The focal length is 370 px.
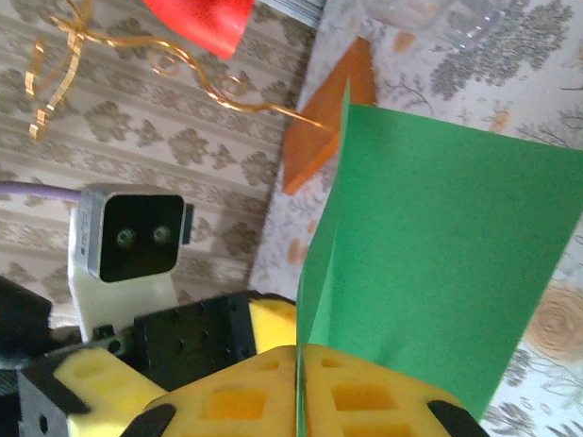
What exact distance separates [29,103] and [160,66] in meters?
0.210

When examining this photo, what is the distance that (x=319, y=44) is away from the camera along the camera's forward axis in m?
0.630

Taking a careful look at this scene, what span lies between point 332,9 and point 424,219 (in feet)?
1.992

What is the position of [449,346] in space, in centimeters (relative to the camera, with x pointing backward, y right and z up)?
(-12.0, 5.2, -4.2)

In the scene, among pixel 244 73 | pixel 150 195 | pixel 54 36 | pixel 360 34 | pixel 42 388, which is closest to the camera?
pixel 42 388

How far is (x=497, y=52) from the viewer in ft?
0.929

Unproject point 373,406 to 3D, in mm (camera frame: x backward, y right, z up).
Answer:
(-71, 16, -36)

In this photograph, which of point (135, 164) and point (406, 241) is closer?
point (406, 241)

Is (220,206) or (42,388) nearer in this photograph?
(42,388)

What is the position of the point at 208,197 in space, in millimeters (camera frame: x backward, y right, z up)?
(-688, -155, 38)

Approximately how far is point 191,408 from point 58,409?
6.2 centimetres

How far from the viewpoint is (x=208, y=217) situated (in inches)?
27.24

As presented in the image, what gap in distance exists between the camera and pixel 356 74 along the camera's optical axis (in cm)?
45.0

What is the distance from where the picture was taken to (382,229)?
117mm

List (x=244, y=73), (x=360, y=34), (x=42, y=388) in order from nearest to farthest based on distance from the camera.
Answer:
(x=42, y=388), (x=360, y=34), (x=244, y=73)

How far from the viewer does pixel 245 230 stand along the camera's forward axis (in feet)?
2.367

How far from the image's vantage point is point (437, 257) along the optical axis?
118 millimetres

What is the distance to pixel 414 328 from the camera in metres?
0.120

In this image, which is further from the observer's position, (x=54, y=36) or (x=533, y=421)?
(x=54, y=36)

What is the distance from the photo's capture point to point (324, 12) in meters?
0.649

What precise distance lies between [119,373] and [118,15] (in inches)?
25.89

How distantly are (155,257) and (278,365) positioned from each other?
0.388ft

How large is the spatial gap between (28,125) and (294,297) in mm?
492
